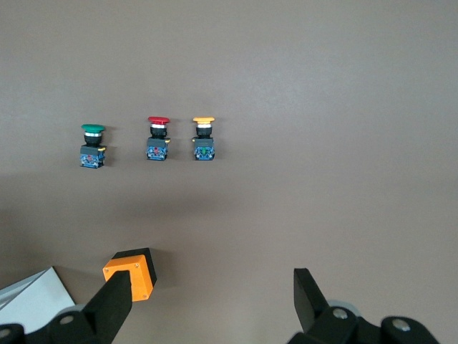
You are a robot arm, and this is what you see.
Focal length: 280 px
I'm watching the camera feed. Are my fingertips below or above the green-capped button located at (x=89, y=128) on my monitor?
Below.
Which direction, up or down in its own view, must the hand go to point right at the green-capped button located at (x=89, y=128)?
Up.
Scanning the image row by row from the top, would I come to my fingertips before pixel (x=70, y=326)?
Yes.
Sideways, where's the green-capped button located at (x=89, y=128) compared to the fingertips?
23.9cm to the left.
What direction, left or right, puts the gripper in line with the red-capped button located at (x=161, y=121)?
Left.
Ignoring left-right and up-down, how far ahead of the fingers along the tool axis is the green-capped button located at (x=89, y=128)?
34.7cm.
